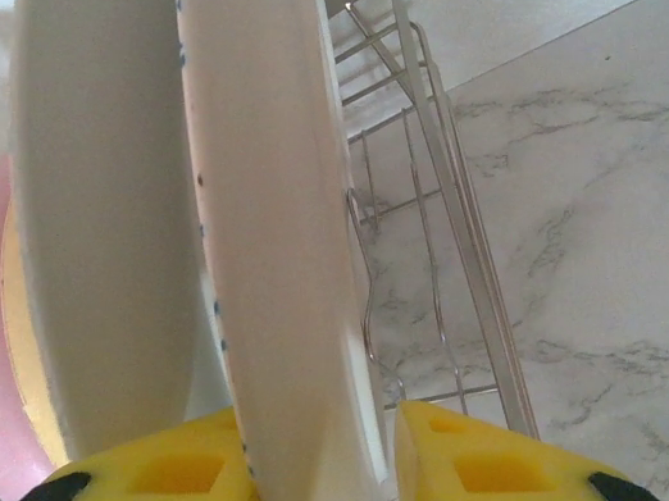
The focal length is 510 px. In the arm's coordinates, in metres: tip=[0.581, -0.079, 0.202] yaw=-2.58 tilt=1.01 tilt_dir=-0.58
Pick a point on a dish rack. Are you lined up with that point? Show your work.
Dish rack: at (410, 69)
Going straight down, the gripper lands at: (561, 451)
Error right in the image ~ -0.036 m
Error up in the image ~ 0.202 m
Image right, in the arm's axes = (cos(yaw), sin(yaw)) = (cos(-2.58), sin(-2.58)) = (-0.846, -0.533)
Image up, in the arm's axes = (-sin(yaw), cos(yaw)) = (0.533, -0.846)
Move = error right * image right + error up * image up = -0.036 * (-0.846, -0.533) + 0.202 * (0.533, -0.846) = (0.138, -0.152) m
New position = tip + move = (0.581, -0.079) + (0.138, -0.152) = (0.719, -0.231) m
Length of the move = sqrt(0.138**2 + (-0.152)**2) = 0.205 m
Lined up (within 0.02 m)? 0.205 >= 0.02, so no
